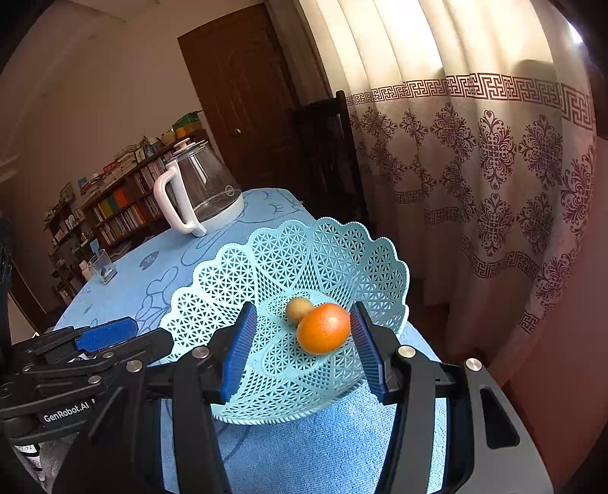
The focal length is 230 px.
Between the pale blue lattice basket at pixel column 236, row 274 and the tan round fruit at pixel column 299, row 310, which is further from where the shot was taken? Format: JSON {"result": "pale blue lattice basket"}
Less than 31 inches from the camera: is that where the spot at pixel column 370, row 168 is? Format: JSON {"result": false}
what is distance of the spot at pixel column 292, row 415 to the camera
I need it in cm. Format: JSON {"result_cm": 9.2}
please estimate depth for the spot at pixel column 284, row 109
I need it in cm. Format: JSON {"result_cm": 174.1}
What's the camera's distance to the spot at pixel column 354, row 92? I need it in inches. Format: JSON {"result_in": 33.6}
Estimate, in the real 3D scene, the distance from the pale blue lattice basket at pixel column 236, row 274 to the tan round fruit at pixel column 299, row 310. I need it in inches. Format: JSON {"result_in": 4.0}
